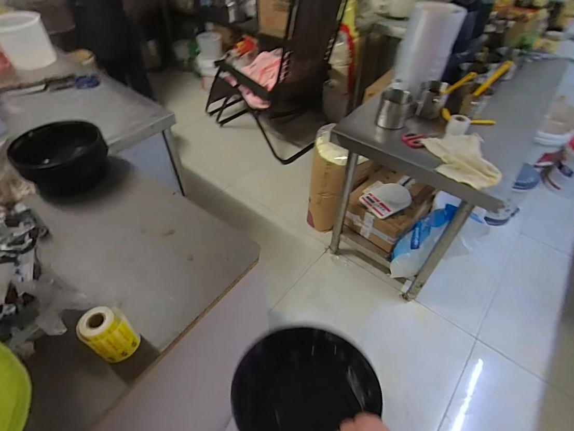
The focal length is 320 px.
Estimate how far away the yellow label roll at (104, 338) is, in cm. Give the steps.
Edges: (86, 311), (130, 356)
True size ≈ 11.4 cm
Apparent size = √((130 - 86)² + (356 - 311)²) = 63 px
Depth = focal length × true size / apparent size = 320 × 11.4 / 63 = 57.9 cm
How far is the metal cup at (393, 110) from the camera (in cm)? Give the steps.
Edges: (398, 87), (388, 130)
True size ≈ 16.0 cm
Apparent size = √((398 - 388)² + (130 - 87)²) = 44 px
Depth = focal length × true size / apparent size = 320 × 16.0 / 44 = 116.4 cm
